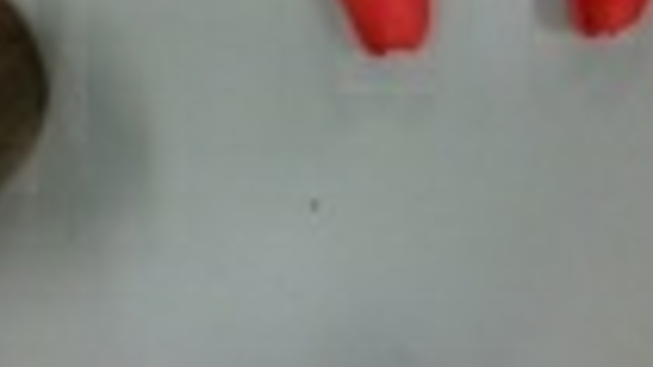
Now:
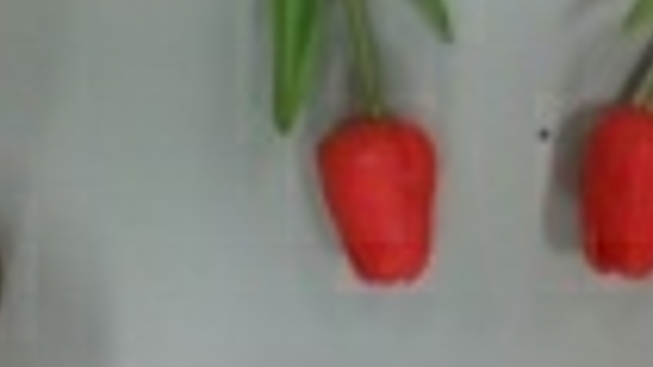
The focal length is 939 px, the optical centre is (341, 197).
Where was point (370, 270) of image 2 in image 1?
[375, 40]
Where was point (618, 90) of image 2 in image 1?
out of view
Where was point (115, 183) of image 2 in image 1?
out of view
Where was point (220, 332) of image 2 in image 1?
[245, 126]
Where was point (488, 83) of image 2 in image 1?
out of view
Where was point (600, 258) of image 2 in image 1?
[585, 20]
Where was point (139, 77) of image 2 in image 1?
out of view
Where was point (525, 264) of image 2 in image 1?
[519, 45]
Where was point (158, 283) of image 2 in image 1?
[187, 80]
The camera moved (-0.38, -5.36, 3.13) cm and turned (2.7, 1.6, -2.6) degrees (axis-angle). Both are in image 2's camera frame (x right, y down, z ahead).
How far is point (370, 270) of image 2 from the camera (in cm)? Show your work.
In image 1: (375, 40)
Lens distortion: small
Without the rotation = (375, 40) rotated by (-2.7, -1.6, 2.6) degrees = (355, 86)
Shift in y = 86 − 270 = -184 px
Pixels from centre = 86 − 197 = -111 px
Depth = (focal length × move down − pixels from centre × move ahead) ÷ shift = (939 × (-5.36) − (-111) × 3.13) ÷ (-184) = (-5033.04 − (-347.43)) ÷ (-184) = -4685.61 ÷ (-184) = 25.5 cm
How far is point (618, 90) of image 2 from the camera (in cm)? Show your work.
In image 1: out of view, so can't triangulate
Estimated depth ≈ 27.0 cm
